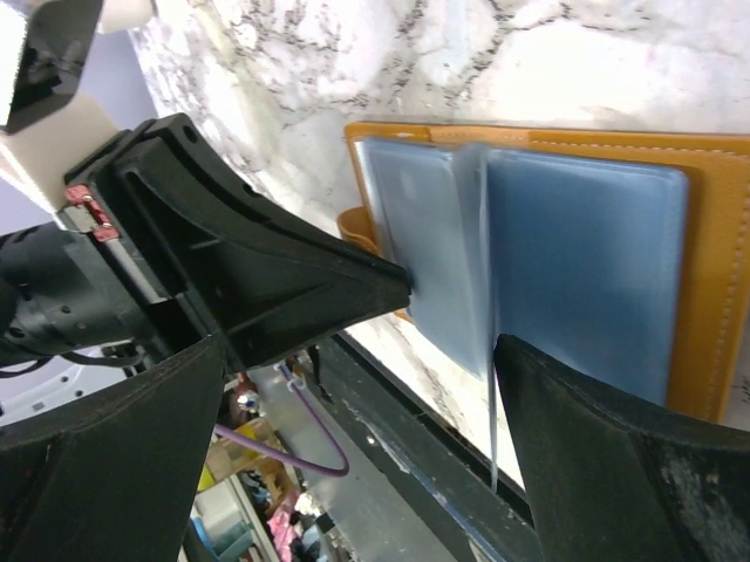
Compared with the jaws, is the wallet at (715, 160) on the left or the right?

right

